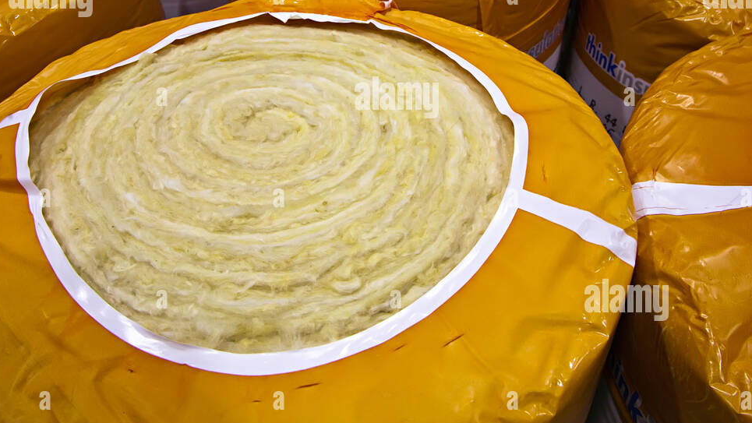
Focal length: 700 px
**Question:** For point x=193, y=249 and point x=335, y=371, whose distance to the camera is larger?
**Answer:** point x=193, y=249

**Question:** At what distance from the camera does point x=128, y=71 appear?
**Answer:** 0.602 m

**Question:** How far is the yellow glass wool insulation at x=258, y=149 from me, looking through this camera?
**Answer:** 0.530 m

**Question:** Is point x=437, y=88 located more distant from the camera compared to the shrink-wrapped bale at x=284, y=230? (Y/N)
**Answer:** Y

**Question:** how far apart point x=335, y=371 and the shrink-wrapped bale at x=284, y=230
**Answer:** 0.108 m

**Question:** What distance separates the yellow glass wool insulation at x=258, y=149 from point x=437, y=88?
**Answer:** 0.155 m

